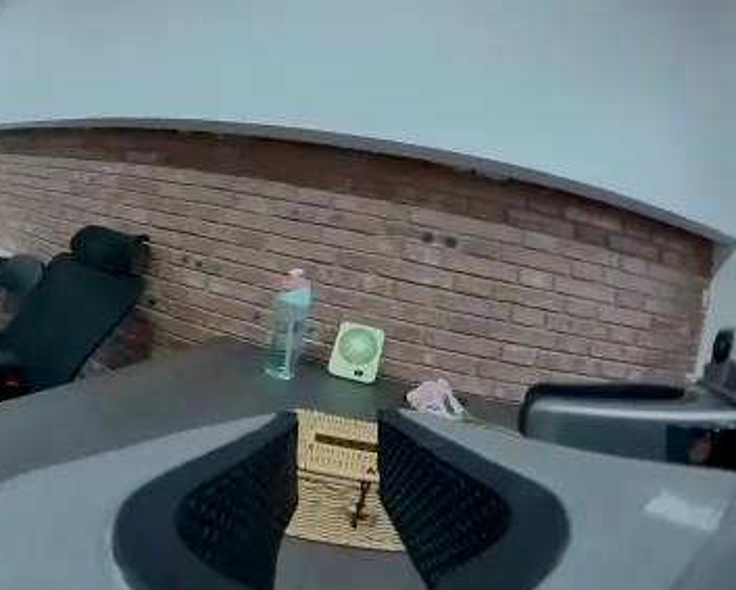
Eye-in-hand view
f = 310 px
[request] Work out how far point (628, 167) is from the camera's viewpoint. Give it in cm. Number only.
[reply] 76.1
[request] Work out how far the box located at (336, 478) is from the camera's viewpoint. Give it in cm. Number only.
[reply] 29.5
[request] Work out how far point (134, 459) is from the camera's viewpoint. Give it in cm. Number only.
[reply] 7.1
[request] Work out how far point (386, 149) is from the camera's viewpoint. Give it in cm. Number only.
[reply] 86.7
[request] Work out how far point (607, 69) is from the camera's viewpoint. Give it in cm. Number only.
[reply] 74.2
